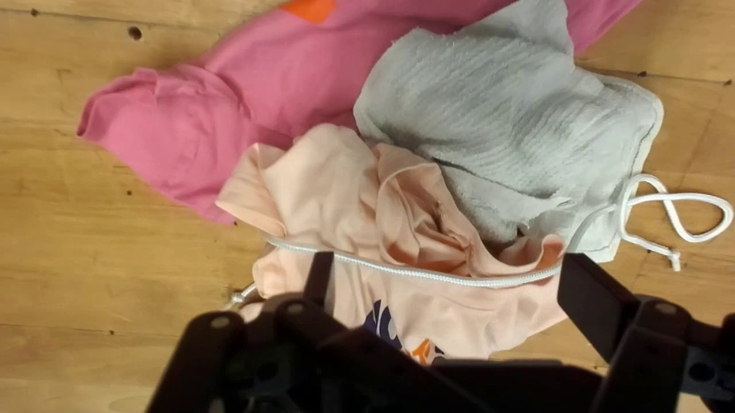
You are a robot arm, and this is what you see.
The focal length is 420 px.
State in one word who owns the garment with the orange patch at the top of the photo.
Unknown
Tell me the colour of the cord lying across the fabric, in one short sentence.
The cord is white.
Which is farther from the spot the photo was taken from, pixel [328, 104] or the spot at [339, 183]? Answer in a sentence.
It's pixel [328, 104].
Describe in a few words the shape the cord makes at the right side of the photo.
A long, curved loop
